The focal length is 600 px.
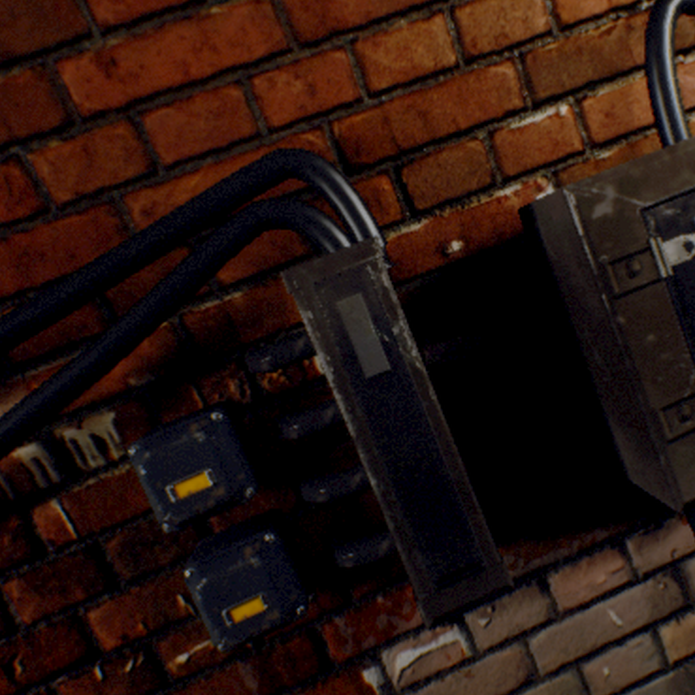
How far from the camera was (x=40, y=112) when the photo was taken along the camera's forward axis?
87 centimetres

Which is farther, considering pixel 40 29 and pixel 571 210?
pixel 40 29

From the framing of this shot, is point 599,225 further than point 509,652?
No

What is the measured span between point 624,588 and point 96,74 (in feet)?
3.84

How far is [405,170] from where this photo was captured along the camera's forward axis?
915 millimetres

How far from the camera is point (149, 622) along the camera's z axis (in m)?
1.03

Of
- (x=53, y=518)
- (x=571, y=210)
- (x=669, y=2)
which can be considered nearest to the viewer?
(x=571, y=210)

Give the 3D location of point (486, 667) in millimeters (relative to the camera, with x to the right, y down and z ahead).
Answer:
(251, 558, 1054)

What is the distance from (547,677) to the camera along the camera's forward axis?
106cm

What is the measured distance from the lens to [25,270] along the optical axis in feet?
3.03

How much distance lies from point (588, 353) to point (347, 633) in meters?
0.62

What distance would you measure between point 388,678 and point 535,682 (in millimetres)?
263

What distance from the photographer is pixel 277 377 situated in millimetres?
973

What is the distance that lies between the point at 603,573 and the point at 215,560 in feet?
2.17

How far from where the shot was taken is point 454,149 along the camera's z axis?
0.91 m

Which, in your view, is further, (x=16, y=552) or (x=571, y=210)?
(x=16, y=552)

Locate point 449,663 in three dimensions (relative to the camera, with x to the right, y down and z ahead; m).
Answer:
(0.18, 0.55, 1.05)

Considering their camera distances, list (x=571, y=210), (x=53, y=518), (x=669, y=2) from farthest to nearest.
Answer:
1. (x=53, y=518)
2. (x=669, y=2)
3. (x=571, y=210)

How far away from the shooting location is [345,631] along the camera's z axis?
104 centimetres

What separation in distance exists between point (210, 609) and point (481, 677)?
502 millimetres

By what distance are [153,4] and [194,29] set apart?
57mm

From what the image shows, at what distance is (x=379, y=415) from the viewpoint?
82 centimetres

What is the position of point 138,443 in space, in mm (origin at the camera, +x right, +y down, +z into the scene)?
(-282, 132, 899)
